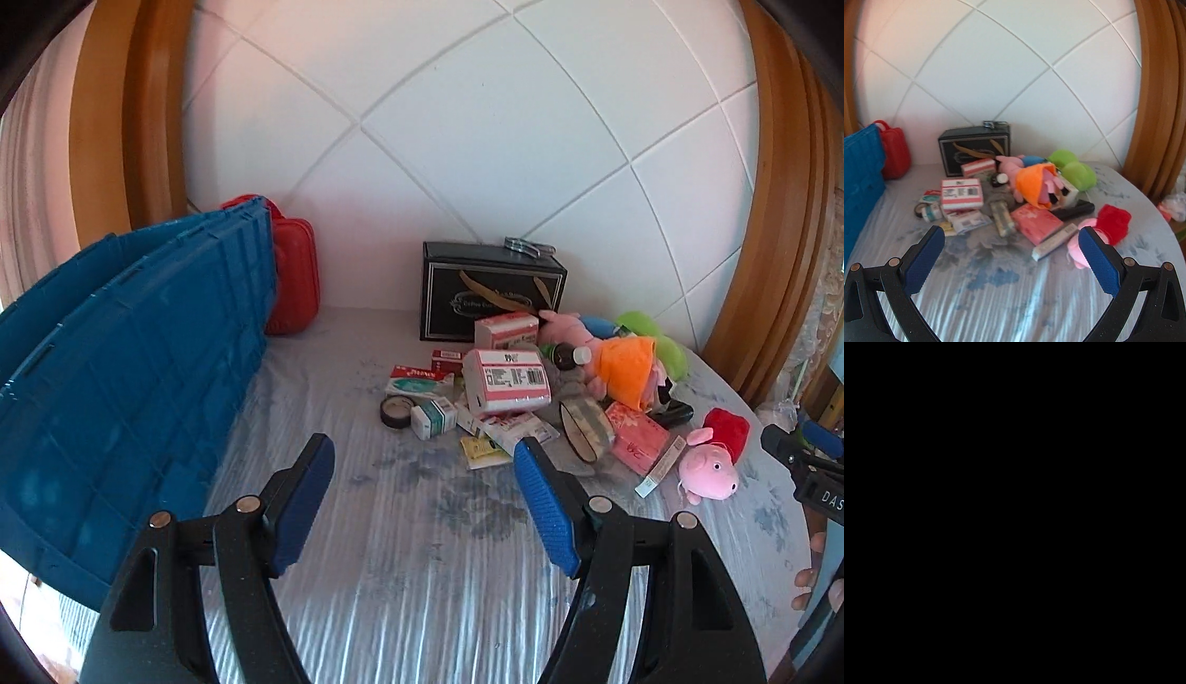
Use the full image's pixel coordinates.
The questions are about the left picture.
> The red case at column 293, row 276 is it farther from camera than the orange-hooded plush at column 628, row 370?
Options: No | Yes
Yes
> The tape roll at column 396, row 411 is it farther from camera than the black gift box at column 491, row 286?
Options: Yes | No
No
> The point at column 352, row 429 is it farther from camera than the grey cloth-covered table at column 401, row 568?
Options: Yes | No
Yes
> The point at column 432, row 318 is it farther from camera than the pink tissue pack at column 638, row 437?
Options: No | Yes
Yes
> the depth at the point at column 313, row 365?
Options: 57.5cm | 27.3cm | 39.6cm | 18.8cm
57.5cm
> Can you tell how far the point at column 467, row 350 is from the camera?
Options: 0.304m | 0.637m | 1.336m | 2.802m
0.637m
